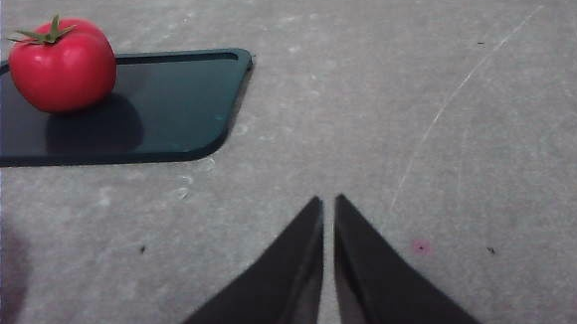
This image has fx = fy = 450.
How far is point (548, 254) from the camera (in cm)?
23.7
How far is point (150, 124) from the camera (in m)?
0.357
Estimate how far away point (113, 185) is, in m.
0.308
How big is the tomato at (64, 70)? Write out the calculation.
Actual span: about 7.8 cm
Endpoints: (45, 24), (80, 107)
Span in pixels = sqrt((80 - 45)^2 + (107 - 24)^2) = 90 px
